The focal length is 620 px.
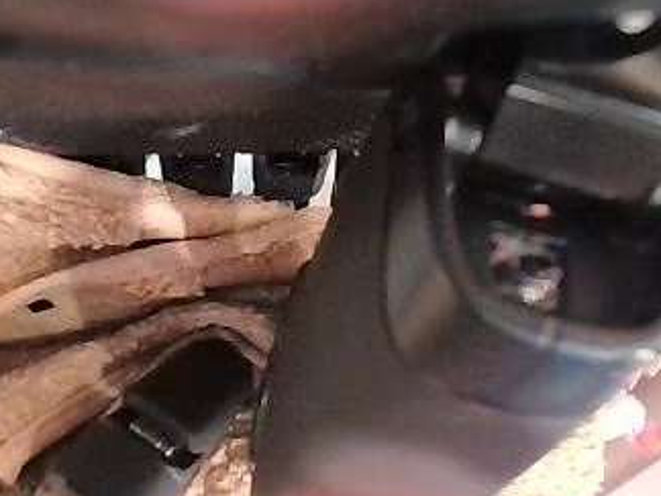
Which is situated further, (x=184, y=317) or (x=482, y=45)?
(x=184, y=317)

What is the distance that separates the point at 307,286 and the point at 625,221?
35 mm

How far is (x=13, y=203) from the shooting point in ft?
0.330

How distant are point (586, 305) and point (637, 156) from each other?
0.014 m

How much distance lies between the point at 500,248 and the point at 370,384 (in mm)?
21

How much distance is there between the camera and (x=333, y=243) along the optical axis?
0.073 metres

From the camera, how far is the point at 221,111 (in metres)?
0.070

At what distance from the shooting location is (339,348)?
0.071 metres

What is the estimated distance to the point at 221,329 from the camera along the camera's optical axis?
0.121 metres

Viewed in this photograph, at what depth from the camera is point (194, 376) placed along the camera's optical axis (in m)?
0.114

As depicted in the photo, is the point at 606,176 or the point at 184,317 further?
the point at 184,317

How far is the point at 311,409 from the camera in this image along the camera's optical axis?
0.261 ft

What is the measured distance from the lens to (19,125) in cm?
7.5

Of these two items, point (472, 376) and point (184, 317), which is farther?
point (184, 317)

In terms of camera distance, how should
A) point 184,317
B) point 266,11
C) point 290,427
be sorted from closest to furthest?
point 266,11
point 290,427
point 184,317

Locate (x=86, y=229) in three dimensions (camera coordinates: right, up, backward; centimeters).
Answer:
(-4.3, 0.3, -10.6)

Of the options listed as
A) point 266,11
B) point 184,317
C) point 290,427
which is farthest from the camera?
point 184,317

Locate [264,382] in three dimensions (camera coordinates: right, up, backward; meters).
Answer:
(-0.011, -0.022, -0.100)

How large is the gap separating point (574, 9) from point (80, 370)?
9.5 centimetres

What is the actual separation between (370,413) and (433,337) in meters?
0.017

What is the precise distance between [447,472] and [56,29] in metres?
0.065

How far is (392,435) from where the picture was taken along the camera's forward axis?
0.073 m

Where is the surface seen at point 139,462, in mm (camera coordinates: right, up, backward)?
(-34, -38, -104)
